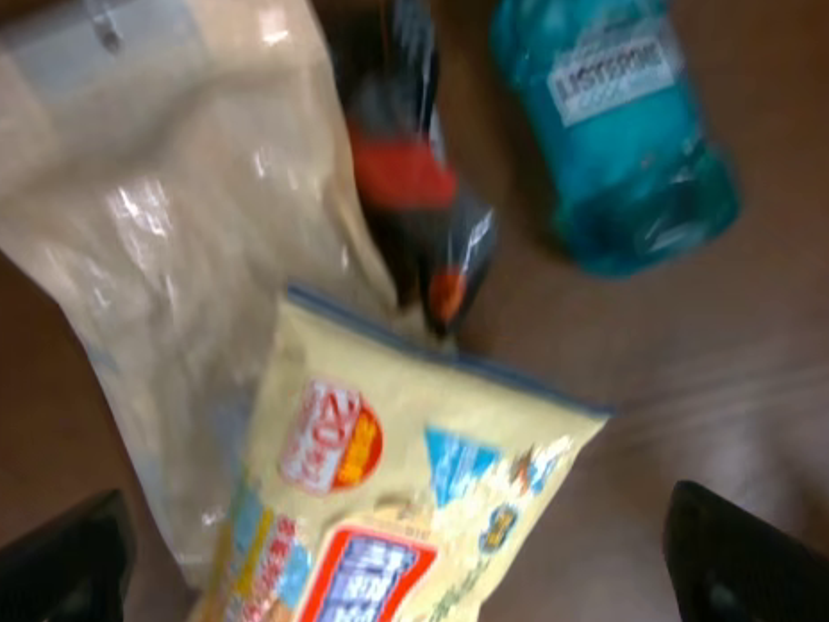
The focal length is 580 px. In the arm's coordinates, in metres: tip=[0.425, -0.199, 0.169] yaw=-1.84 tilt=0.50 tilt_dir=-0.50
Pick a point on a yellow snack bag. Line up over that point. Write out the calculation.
Yellow snack bag: at (411, 445)
Going straight down, the gripper lands at: (360, 416)
Gap right in the image ≈ 0.019 m
Gap up in the image ≈ -0.011 m
Image right, in the arm's axes = (cos(yaw), sin(yaw)) = (cos(-1.84), sin(-1.84)) = (-0.266, -0.964)
Image up, in the arm's axes = (-sin(yaw), cos(yaw)) = (0.964, -0.266)
Move = gap right * image right + gap up * image up = 0.019 * (-0.266, -0.964) + (-0.011) * (0.964, -0.266) = (-0.016, -0.015) m
Goal = tip + move = (0.425, -0.199) + (-0.016, -0.015) = (0.409, -0.214) m
Distance to move = sqrt((-0.016)^2 + (-0.015)^2) = 0.022 m
Lined up before the move (within 0.02 m)? 0.022 >= 0.02, so no
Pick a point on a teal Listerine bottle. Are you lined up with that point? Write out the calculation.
Teal Listerine bottle: at (586, 50)
Going straight down, the gripper lands at: (360, 416)
Gap right in the image ≈ 0.090 m
Gap up in the image ≈ 0.144 m
Image right, in the arm's axes = (cos(yaw), sin(yaw)) = (cos(-1.84), sin(-1.84)) = (-0.266, -0.964)
Image up, in the arm's axes = (-sin(yaw), cos(yaw)) = (0.964, -0.266)
Move = gap right * image right + gap up * image up = 0.090 * (-0.266, -0.964) + 0.144 * (0.964, -0.266) = (0.115, -0.125) m
Goal = tip + move = (0.425, -0.199) + (0.115, -0.125) = (0.540, -0.324) m
Distance to move = sqrt(0.115^2 + (-0.125)^2) = 0.170 m
Lined up (within 0.02 m)? 0.170 >= 0.02, so no
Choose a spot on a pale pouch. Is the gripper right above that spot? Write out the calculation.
Pale pouch: at (125, 129)
Going straight down, the gripper lands at: (360, 416)
Gap right in the image ≈ -0.088 m
Gap up in the image ≈ 0.104 m
Image right, in the arm's axes = (cos(yaw), sin(yaw)) = (cos(-1.84), sin(-1.84)) = (-0.266, -0.964)
Image up, in the arm's axes = (-sin(yaw), cos(yaw)) = (0.964, -0.266)
Move = gap right * image right + gap up * image up = -0.088 * (-0.266, -0.964) + 0.104 * (0.964, -0.266) = (0.124, 0.057) m
Goal = tip + move = (0.425, -0.199) + (0.124, 0.057) = (0.549, -0.142) m
Distance to move = sqrt(0.124^2 + 0.057^2) = 0.136 m
Lined up (within 0.02 m)? 0.136 >= 0.02, so no
